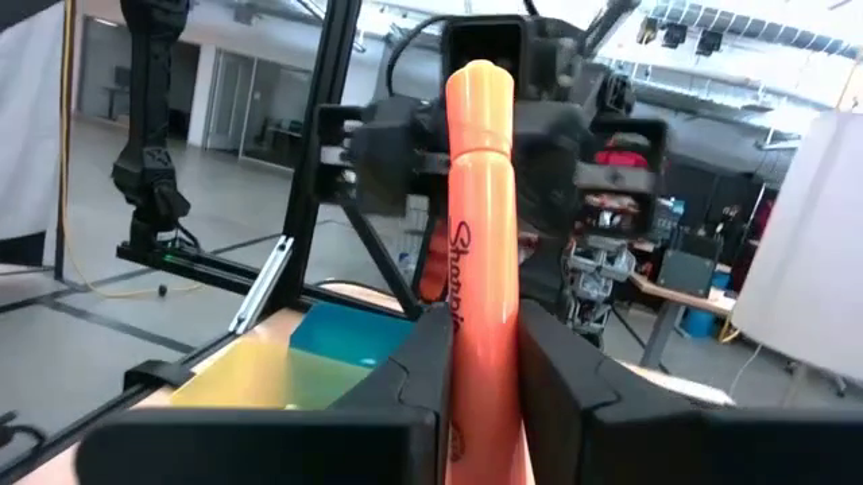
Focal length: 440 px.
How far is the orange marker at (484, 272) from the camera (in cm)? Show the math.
True span ≈ 1.6 cm
Edge pixels: (449, 272), (518, 272)
Apparent span = 518 - 449 = 69 px
Depth = focal length * true span / apparent span = 440 * 1.6 / 69 = 10.2 cm
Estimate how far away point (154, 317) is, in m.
2.10
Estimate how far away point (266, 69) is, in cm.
495.6
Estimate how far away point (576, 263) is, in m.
2.11
